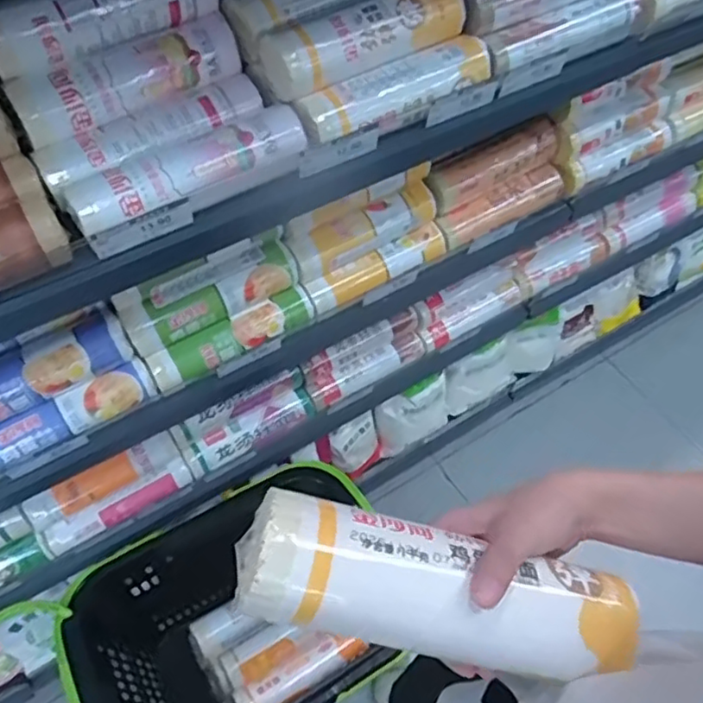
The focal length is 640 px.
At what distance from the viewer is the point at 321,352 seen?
1147 millimetres

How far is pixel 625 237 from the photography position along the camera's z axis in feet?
4.675

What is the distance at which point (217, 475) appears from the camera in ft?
3.695

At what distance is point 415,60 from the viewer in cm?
70.5

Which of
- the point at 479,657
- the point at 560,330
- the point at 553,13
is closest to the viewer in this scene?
the point at 479,657

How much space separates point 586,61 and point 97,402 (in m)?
0.780

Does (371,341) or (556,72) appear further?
(371,341)

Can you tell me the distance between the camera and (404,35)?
69.4 cm

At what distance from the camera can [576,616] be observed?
14.42 inches

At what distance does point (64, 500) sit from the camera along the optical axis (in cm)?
100.9

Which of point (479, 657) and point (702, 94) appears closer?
point (479, 657)

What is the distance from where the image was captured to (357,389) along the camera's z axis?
1.212 meters

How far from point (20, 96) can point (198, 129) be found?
168 millimetres

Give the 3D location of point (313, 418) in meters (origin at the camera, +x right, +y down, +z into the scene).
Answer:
(-0.072, 0.125, 1.186)

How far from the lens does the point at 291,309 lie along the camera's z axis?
90.3 cm

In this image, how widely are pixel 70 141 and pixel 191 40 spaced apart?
165 mm

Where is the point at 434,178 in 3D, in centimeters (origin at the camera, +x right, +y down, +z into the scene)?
(12.7, -26.4, 97.0)

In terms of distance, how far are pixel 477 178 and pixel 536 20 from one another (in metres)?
0.262

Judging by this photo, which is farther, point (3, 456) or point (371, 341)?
point (371, 341)

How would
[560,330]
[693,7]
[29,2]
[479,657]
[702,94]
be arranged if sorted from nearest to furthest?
1. [479,657]
2. [29,2]
3. [693,7]
4. [702,94]
5. [560,330]

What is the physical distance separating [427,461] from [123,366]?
97.2 cm

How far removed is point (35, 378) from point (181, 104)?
0.369 metres

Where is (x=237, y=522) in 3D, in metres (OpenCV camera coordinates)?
(-0.217, 0.323, 1.206)
